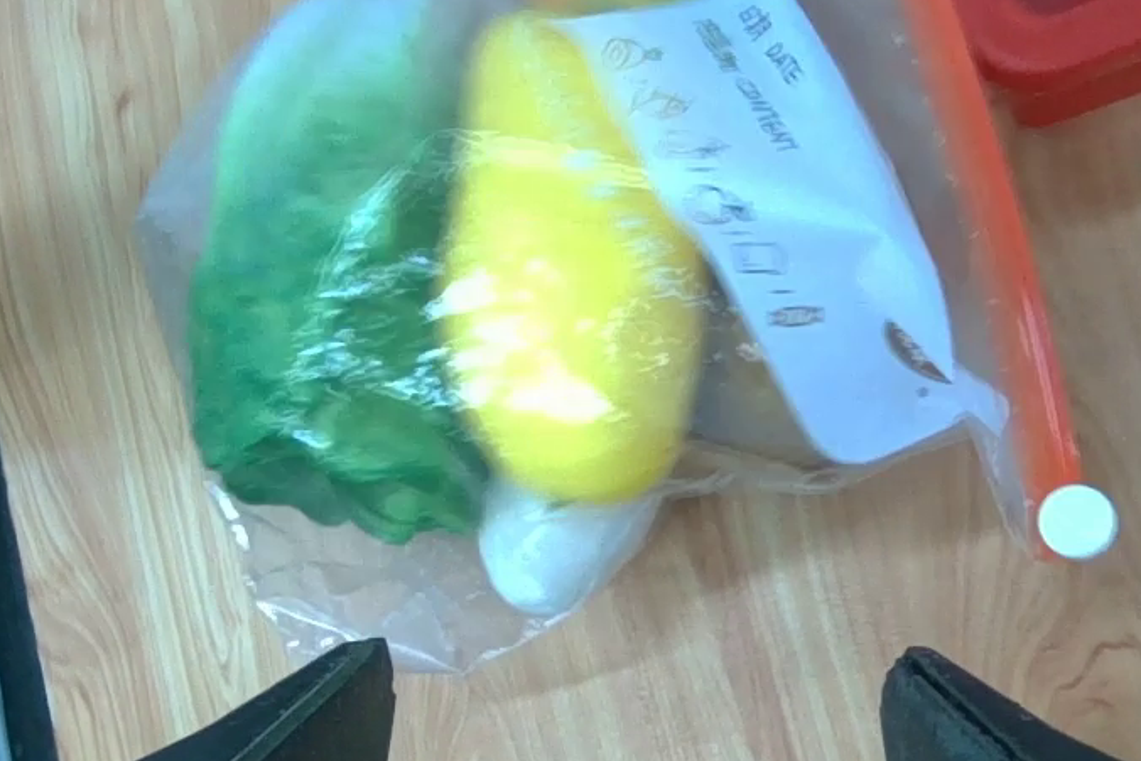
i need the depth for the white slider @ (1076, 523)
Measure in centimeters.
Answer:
around 22.3 centimeters
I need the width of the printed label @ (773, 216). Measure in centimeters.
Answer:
around 4.5 centimeters
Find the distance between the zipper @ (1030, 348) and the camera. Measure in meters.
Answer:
around 0.236 meters
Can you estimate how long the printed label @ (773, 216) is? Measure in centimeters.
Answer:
around 11.6 centimeters
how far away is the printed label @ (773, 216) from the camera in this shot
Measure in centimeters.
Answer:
around 23.6 centimeters
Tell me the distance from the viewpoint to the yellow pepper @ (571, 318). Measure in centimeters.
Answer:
around 24.9 centimeters
